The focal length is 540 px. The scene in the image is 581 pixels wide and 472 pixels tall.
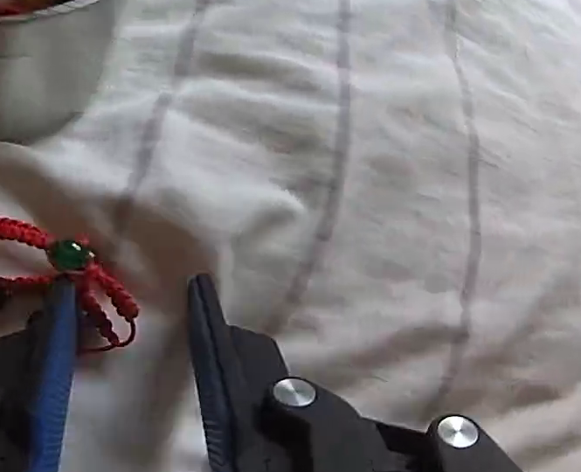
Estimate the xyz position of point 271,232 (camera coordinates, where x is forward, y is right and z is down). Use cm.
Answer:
(13.9, -0.5, -0.1)

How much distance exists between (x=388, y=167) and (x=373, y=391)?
0.066m

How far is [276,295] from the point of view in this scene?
0.138m

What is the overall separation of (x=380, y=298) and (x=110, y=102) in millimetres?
97

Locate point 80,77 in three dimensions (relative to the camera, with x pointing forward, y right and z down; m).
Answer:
(0.133, -0.056, -0.043)

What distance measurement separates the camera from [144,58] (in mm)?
164

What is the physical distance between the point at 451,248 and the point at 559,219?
0.192 ft

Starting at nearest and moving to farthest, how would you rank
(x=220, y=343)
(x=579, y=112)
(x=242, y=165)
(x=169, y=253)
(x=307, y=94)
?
1. (x=220, y=343)
2. (x=169, y=253)
3. (x=242, y=165)
4. (x=307, y=94)
5. (x=579, y=112)

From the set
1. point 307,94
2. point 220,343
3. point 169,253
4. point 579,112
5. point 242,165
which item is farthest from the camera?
point 579,112

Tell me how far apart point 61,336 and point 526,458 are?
14.1 cm

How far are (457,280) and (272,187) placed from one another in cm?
6.4

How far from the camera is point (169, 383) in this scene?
121 mm

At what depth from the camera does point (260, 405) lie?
0.269 feet

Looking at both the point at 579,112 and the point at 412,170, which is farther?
the point at 579,112

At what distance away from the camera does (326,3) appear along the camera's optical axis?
20.2 cm

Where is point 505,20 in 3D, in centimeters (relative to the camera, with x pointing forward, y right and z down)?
(25.0, 11.9, -10.4)

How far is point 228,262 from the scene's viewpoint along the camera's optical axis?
0.430ft

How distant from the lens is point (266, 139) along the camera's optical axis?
6.01 inches

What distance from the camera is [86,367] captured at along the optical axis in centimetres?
11.4

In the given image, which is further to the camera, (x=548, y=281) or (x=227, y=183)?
(x=548, y=281)

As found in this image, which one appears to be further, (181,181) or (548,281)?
(548,281)

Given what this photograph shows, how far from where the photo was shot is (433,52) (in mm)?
208

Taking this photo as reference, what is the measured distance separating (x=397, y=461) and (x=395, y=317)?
7.3 centimetres
